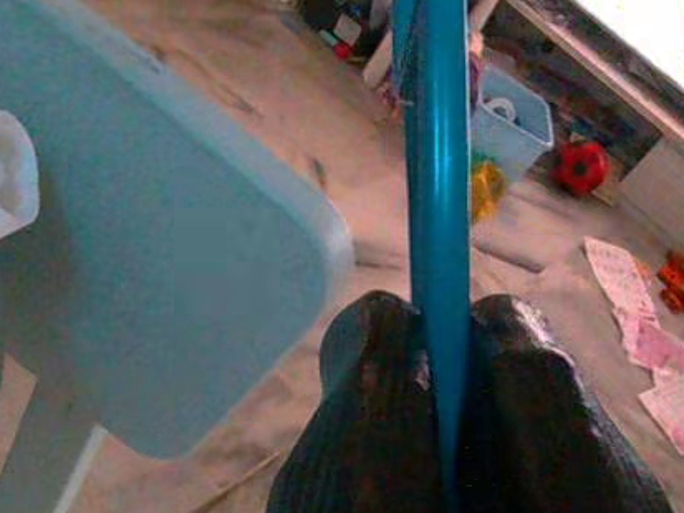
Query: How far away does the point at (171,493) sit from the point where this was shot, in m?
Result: 0.862m.
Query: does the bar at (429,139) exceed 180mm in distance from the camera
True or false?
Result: False.
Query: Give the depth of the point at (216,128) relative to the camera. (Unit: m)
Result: 0.303m.
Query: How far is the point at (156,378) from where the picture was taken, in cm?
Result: 34.7cm.
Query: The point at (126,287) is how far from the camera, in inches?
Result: 13.0in.
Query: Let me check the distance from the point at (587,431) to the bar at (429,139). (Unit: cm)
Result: 4.0cm.
